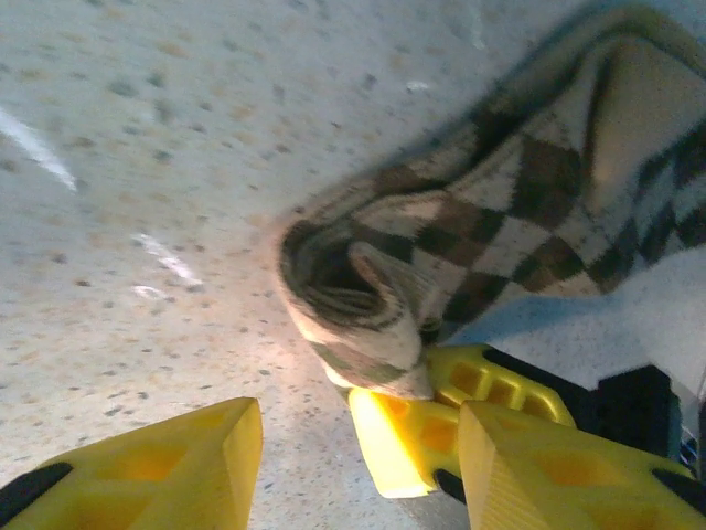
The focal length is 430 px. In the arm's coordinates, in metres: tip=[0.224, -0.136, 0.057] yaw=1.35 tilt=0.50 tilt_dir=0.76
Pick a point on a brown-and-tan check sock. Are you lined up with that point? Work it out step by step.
Brown-and-tan check sock: at (485, 220)
Where the gripper would land: (318, 335)
Gap right in the image: about 0.055 m
Gap up in the image: about 0.013 m
Image right, in the arm's axes = (cos(yaw), sin(yaw)) = (cos(1.35), sin(1.35)) = (0.219, 0.976)
Image up, in the arm's axes = (-sin(yaw), cos(yaw)) = (-0.976, 0.219)
Move = gap right * image right + gap up * image up = 0.055 * (0.219, 0.976) + 0.013 * (-0.976, 0.219) = (-0.001, 0.057) m
Goal = tip + move = (0.224, -0.136) + (-0.001, 0.057) = (0.223, -0.079) m
Distance to move = sqrt((-0.001)^2 + 0.057^2) = 0.057 m
Lined up (within 0.02 m)? 0.057 >= 0.02, so no
